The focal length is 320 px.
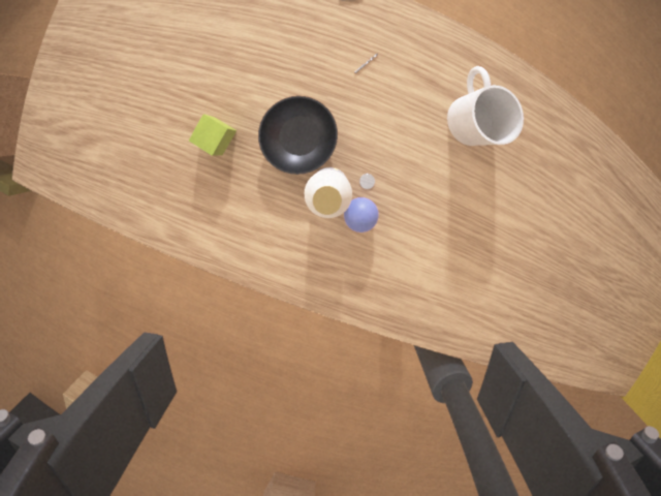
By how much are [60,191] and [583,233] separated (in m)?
1.08

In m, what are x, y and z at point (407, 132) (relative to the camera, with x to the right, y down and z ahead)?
(0.120, -0.180, 0.469)

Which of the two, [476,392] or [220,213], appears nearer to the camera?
[220,213]

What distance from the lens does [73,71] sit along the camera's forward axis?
429 millimetres

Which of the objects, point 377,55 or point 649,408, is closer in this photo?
point 377,55

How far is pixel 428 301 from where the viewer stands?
0.55 meters

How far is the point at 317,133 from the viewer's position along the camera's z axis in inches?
18.45

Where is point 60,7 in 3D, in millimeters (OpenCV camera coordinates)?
(-598, -532, 380)

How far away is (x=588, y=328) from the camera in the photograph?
567mm

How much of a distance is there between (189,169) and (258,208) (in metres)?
0.14

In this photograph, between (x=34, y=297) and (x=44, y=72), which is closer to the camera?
(x=44, y=72)

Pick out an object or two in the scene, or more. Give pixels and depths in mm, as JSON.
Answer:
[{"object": "bowl", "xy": [297, 134], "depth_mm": 469}, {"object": "mug", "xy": [489, 112], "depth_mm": 450}, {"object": "ball", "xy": [362, 215], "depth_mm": 454}, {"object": "coin", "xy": [367, 181], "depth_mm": 490}, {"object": "cube", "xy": [212, 135], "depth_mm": 430}, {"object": "bottle", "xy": [327, 193], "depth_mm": 322}]

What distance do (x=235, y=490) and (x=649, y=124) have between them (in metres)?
3.76

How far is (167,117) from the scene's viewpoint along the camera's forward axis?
1.521ft

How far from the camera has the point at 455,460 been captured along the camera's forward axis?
1.76m

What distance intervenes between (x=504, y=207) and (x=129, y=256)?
1.58 m

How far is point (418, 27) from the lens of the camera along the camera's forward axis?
41.8 centimetres

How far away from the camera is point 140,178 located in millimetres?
492
